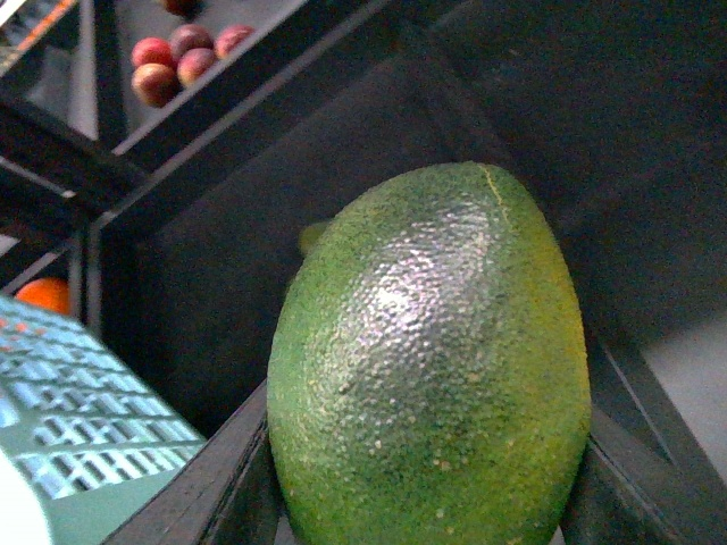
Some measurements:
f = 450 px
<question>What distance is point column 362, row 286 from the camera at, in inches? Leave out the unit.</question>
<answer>3</answer>
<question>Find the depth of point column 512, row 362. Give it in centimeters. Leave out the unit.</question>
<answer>6</answer>
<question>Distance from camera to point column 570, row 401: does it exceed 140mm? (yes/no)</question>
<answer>No.</answer>
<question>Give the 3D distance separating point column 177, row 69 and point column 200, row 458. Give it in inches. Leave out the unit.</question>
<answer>36</answer>
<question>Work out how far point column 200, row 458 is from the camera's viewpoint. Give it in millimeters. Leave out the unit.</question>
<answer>68</answer>
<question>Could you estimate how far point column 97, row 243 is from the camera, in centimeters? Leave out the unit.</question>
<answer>71</answer>
